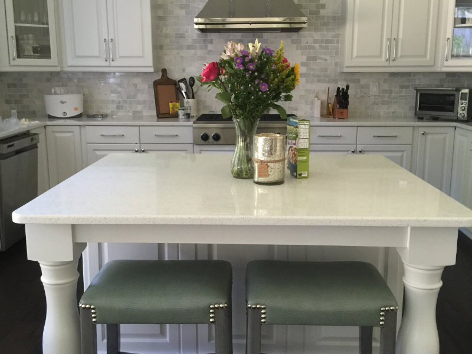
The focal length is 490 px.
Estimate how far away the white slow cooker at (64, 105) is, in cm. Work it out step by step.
Edge pixels: (44, 106), (83, 105)
Actual span: about 35.1 cm
Apparent span = sqrt((83 - 44)^2 + (106 - 105)^2) = 39 px
Depth = focal length * actual span / apparent span = 490 * 35.1 / 39 = 441.0 cm
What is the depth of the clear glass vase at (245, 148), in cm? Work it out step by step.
Edge pixels: (245, 119), (241, 179)
Actual span: about 23.3 cm
Apparent span = sqrt((245 - 241)^2 + (179 - 119)^2) = 60 px
Depth = focal length * actual span / apparent span = 490 * 23.3 / 60 = 190.3 cm
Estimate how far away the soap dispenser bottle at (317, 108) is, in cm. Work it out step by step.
Edge pixels: (317, 97), (317, 117)
Actual span: about 18.0 cm
Apparent span = 117 - 97 = 20 px
Depth = focal length * actual span / apparent span = 490 * 18.0 / 20 = 441.0 cm
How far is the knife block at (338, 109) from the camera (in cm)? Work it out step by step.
Edge pixels: (336, 97), (336, 118)
Actual span: about 19.3 cm
Apparent span = 118 - 97 = 21 px
Depth = focal length * actual span / apparent span = 490 * 19.3 / 21 = 450.3 cm
